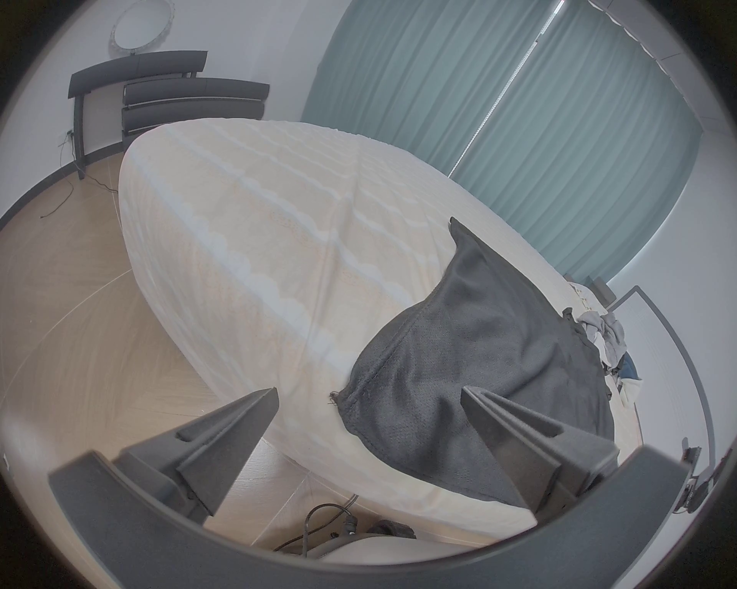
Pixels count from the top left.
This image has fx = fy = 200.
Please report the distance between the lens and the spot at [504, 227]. ~847 millimetres
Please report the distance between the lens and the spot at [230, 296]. ~115 millimetres
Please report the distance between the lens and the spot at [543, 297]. ~357 millimetres
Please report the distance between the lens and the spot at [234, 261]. ~122 millimetres
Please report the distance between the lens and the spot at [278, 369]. ~111 millimetres
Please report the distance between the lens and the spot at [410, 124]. ~1282 millimetres
